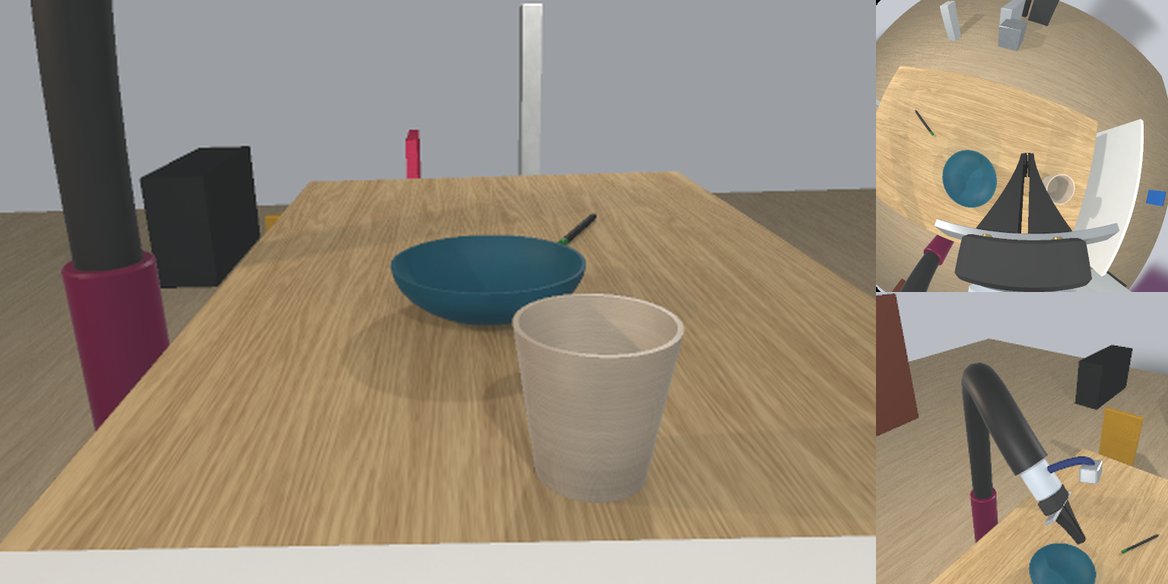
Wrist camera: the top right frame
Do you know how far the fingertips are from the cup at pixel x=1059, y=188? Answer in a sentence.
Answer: Distance from the claw tips to the cup at pixel x=1059, y=188 is estimated at 33.7cm.
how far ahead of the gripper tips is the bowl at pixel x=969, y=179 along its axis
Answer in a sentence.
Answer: The remaining forward travel before the fingers are even with the bowl at pixel x=969, y=179 is 15.2cm.
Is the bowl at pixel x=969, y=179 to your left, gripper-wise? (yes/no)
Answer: yes
